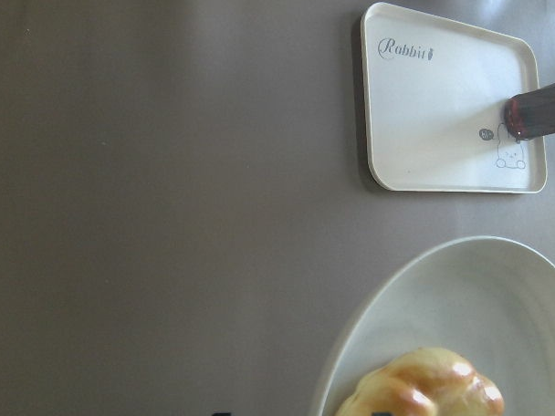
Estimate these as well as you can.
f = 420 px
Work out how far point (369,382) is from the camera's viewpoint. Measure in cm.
17.8 cm
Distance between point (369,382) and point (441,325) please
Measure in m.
0.061 m
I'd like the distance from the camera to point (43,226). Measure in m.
0.331 m
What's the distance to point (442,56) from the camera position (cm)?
54.4 cm
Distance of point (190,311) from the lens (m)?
0.375 m
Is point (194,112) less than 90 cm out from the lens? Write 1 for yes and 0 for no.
1
